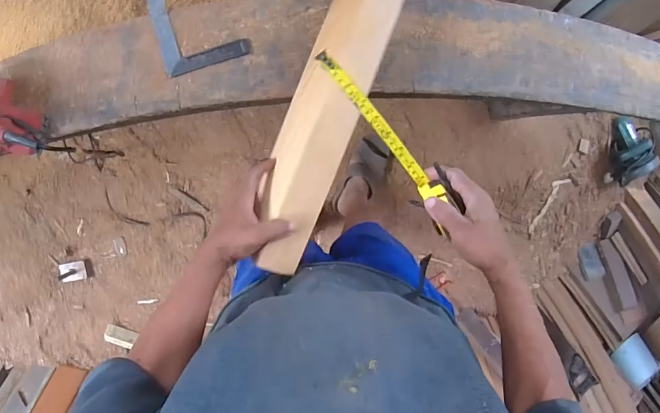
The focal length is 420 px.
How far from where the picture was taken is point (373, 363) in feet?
1.037

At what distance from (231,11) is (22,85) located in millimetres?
386

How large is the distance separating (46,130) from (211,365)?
1.808ft

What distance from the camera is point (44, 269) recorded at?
4.205ft

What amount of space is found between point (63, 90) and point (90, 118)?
75mm

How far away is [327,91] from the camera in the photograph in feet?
1.779

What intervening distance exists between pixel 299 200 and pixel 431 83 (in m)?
0.314

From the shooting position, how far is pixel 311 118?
0.559 metres

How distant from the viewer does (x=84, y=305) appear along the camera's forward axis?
129.5 centimetres

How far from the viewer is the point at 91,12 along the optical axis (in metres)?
0.779

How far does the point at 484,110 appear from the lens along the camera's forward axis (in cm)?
129.3

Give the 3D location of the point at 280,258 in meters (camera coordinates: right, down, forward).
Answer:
(-0.067, 0.071, 0.560)

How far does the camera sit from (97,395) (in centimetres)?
29.2

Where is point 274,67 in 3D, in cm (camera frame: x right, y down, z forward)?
(-7.9, -22.0, 63.6)

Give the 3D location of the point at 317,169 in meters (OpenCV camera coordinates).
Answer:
(-0.015, -0.049, 0.551)

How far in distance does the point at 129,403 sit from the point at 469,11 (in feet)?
2.459

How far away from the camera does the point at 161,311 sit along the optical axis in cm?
44.0
